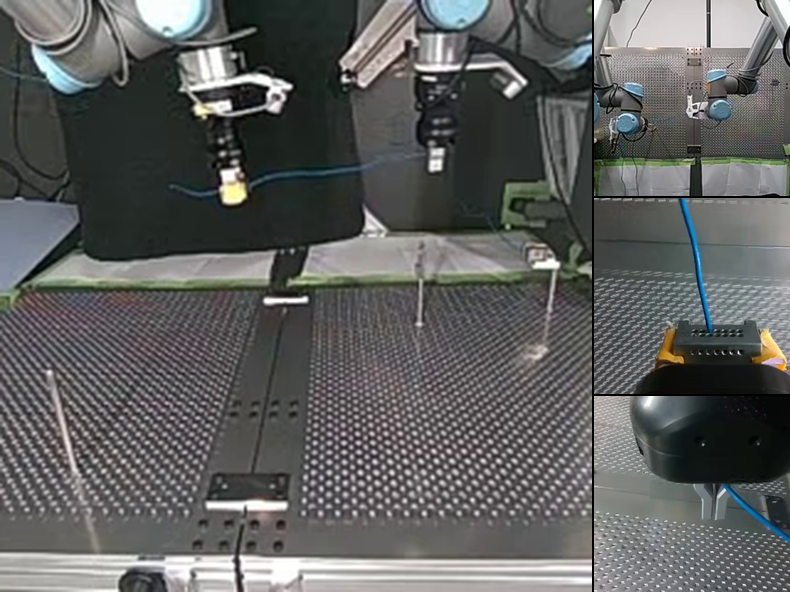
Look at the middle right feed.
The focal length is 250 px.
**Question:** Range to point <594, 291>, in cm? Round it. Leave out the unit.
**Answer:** 49

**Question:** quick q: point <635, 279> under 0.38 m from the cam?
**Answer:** no

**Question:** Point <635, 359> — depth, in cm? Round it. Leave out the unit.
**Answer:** 52

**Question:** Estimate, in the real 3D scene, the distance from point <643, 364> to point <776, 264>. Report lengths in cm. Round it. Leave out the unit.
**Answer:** 33

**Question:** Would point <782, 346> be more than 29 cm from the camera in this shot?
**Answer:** yes

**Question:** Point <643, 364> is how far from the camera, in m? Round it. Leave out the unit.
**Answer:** 0.52

